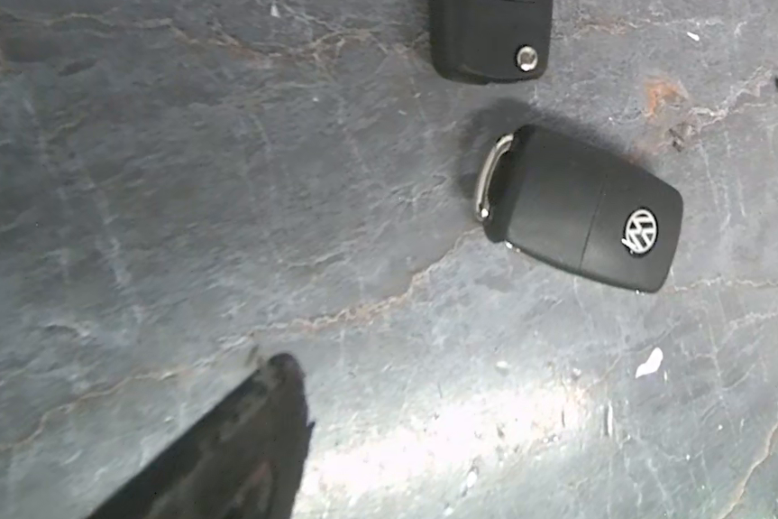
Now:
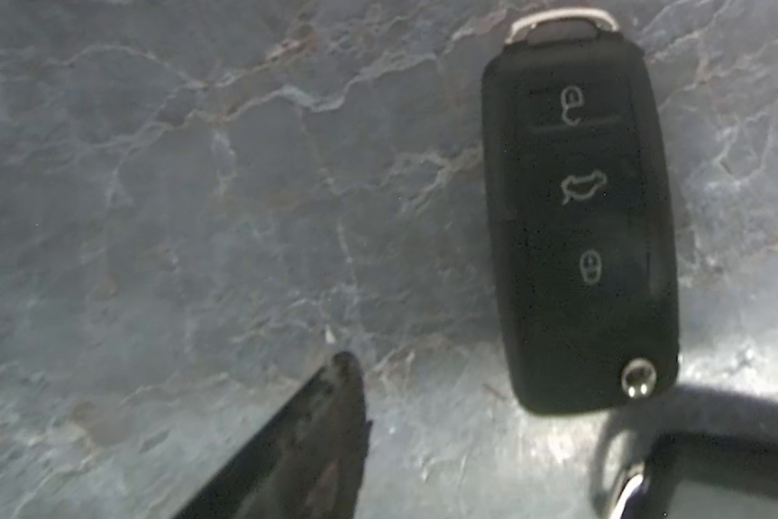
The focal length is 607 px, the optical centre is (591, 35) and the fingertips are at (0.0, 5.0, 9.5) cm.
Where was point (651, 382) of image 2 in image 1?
[534, 64]
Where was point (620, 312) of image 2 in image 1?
[521, 13]
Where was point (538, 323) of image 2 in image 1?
[471, 4]
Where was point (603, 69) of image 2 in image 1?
out of view
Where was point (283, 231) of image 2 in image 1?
out of view
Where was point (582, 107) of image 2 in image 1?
out of view
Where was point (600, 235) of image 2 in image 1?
out of view
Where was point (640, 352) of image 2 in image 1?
[529, 44]
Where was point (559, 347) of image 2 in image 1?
[481, 25]
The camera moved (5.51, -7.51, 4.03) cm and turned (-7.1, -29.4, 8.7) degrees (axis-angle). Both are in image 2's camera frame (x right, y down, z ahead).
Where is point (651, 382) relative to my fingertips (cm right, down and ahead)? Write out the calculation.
Match in image 1: (534, 64)
Lens distortion: small
With the camera's turn undone = (534, 64) rotated by (7.1, 29.4, -8.7) degrees = (861, -30)
Shift in y = -30 - 382 = -412 px
Pixels from centre = -30 - 35 = -65 px
Depth = (focal length * move down - pixels from centre * move ahead) / shift = (607 * (-7.51) - (-65) * 4.03) / (-412) = (-4558.57 - (-261.95)) / (-412) = -4296.62 / (-412) = 10.4 cm
Right of the camera: about 1.0 cm
Down from the camera: about 5.6 cm
From the fingertips = (right, down, depth) - fingertips = (1.0, 5.6, 10.4) - (0.0, 5.0, 9.5) = (1.0, 0.6, 0.9) cm
If I closed now, would that point be between the fingertips? maybe
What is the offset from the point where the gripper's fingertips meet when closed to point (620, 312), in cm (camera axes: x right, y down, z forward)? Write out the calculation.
Match in image 1: (521, 13)
Lens distortion: small
With the camera's turn undone = (521, 13) rotated by (7.1, 29.4, -8.7) degrees = (837, -83)
Shift in y = -83 - 312 = -395 px
Pixels from centre = -83 - 35 = -118 px
Depth = (focal length * move down - pixels from centre * move ahead) / shift = (607 * (-7.51) - (-118) * 4.03) / (-395) = (-4558.57 - (-475.54)) / (-395) = -4083.03 / (-395) = 10.3 cm
Right of the camera: about 0.5 cm
Down from the camera: about 4.4 cm
From the fingertips = (right, down, depth) - fingertips = (0.5, 4.4, 10.3) - (0.0, 5.0, 9.5) = (0.5, -0.6, 0.8) cm
If I closed now, would that point be between the fingertips? maybe
